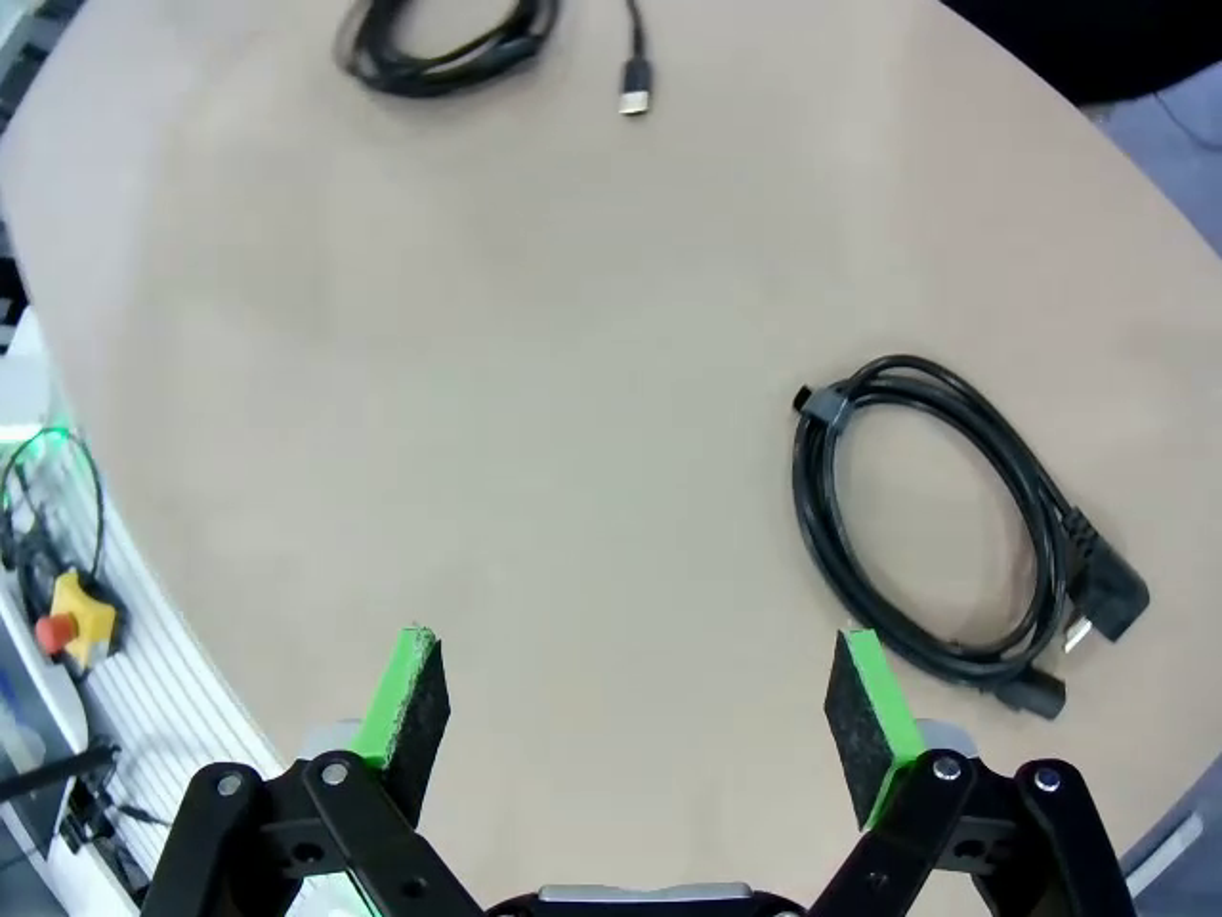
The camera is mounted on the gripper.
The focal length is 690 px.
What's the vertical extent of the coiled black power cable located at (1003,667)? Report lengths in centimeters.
2.2 cm.
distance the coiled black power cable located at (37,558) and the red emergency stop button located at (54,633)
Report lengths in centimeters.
18.1 cm.
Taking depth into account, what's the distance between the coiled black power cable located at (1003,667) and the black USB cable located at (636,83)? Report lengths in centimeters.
33.3 cm.
